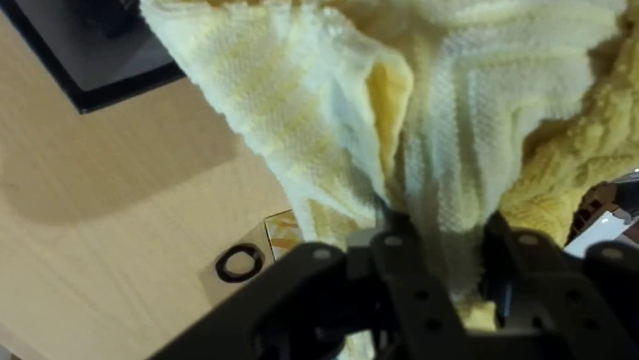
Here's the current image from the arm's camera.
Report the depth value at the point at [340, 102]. Estimated at 138 mm.
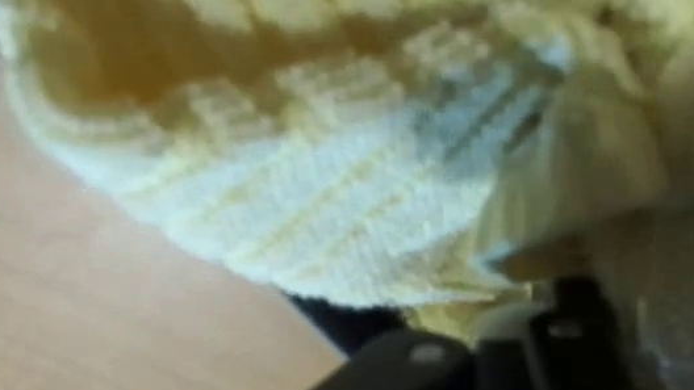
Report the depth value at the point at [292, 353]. Estimated at 307 mm.
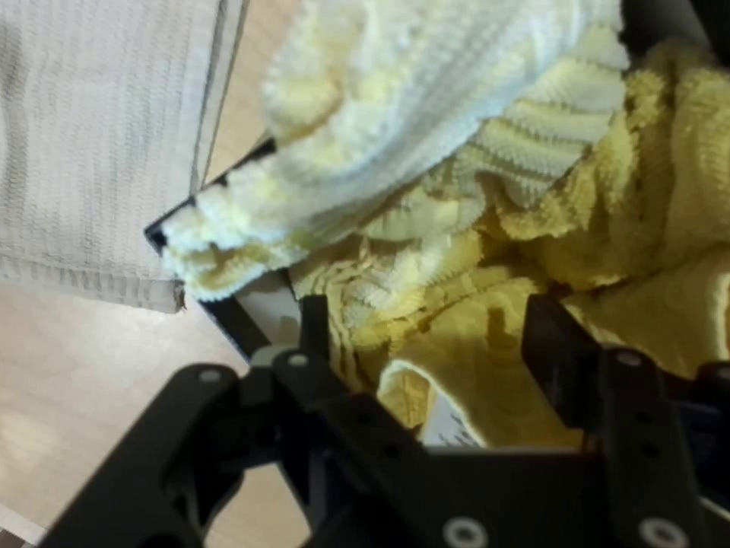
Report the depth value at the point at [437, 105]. Estimated at 131 mm.
